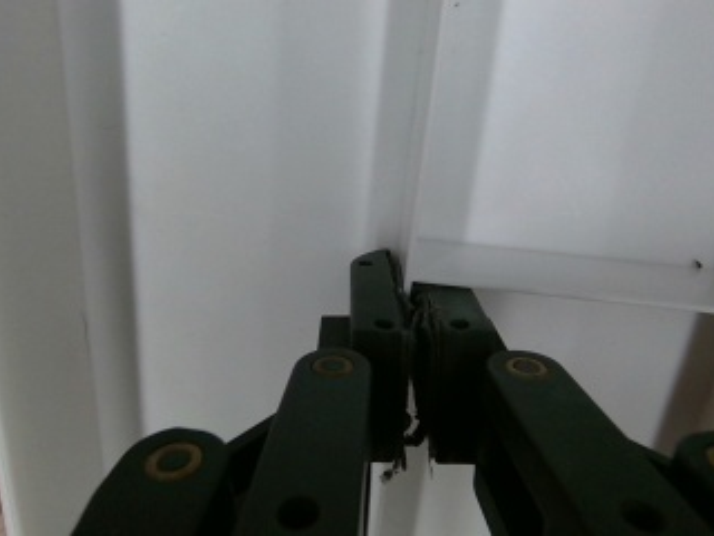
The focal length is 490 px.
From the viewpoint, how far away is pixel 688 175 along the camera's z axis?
0.143 meters

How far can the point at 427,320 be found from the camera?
0.090 meters

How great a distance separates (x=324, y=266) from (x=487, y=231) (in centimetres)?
5.5

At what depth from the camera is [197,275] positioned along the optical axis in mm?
172

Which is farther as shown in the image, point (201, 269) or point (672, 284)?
point (201, 269)

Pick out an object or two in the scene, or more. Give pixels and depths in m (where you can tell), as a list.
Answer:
- cross wall (612,278)
- long divider (396,123): 0.149 m

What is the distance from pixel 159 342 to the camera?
18.1 centimetres

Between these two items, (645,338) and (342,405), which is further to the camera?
(645,338)

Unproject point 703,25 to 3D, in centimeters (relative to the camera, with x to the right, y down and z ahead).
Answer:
(9.5, -6.7, 13.1)

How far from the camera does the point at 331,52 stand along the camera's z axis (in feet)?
0.477

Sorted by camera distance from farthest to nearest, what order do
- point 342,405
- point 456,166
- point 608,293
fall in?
point 456,166 → point 608,293 → point 342,405

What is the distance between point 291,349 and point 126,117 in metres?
0.096

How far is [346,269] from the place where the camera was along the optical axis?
164 mm

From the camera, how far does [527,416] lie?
6.2cm

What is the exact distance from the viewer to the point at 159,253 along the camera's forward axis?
17.1 centimetres

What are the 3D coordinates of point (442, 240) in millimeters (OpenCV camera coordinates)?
(27, -9, 154)

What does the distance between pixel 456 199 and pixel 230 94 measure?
0.256 feet

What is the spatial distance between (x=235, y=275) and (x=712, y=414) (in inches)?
6.63
